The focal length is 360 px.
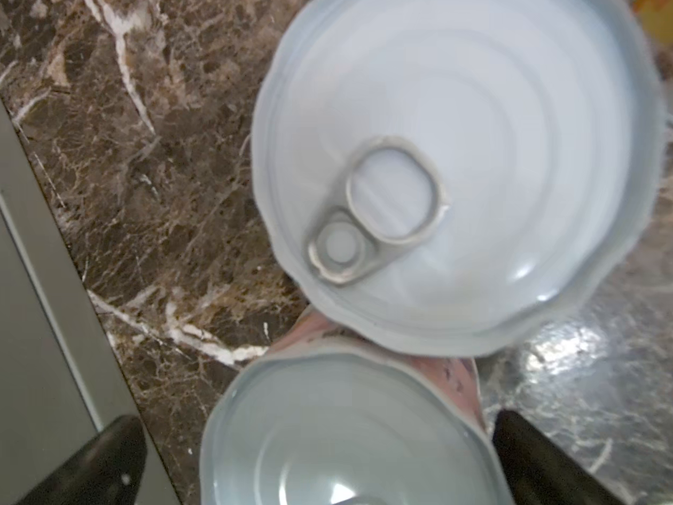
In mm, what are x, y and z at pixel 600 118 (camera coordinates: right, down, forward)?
(46, -22, 64)

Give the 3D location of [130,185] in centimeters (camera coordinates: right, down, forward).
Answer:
(-9.6, -2.9, 16.0)

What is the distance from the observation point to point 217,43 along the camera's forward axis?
14.0cm

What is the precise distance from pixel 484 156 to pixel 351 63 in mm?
32

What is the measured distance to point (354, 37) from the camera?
7.1cm

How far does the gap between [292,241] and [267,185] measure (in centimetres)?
1.3

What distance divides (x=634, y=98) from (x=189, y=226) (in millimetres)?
149

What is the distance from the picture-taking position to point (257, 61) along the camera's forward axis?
0.449ft

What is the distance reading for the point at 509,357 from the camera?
13.3 centimetres

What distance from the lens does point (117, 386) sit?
17.3 centimetres

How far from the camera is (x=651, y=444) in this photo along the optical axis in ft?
0.42

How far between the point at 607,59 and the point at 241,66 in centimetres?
12.1

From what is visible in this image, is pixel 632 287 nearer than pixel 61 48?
Yes

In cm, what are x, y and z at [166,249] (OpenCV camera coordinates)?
(-7.8, -0.1, 16.0)

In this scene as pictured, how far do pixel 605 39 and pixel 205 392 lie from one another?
0.18 metres

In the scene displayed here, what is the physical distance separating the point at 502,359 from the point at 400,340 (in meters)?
0.07

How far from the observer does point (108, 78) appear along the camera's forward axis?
0.15 meters

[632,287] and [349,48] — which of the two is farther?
[632,287]

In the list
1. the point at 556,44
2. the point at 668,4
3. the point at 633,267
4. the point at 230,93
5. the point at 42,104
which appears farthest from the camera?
the point at 42,104

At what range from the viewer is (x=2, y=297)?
0.14m

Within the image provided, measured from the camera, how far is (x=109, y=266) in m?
0.17

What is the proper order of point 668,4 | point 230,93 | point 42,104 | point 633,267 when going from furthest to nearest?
point 42,104
point 230,93
point 633,267
point 668,4

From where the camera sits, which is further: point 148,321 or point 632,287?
point 148,321
